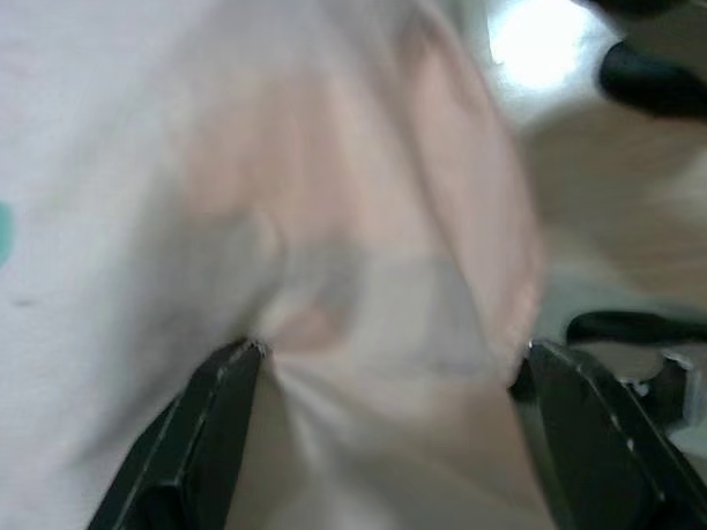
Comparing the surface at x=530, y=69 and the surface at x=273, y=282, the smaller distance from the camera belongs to the surface at x=273, y=282.
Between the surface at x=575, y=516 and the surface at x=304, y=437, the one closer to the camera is the surface at x=575, y=516.
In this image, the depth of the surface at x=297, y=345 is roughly 117 mm.
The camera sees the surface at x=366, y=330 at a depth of 120 mm.
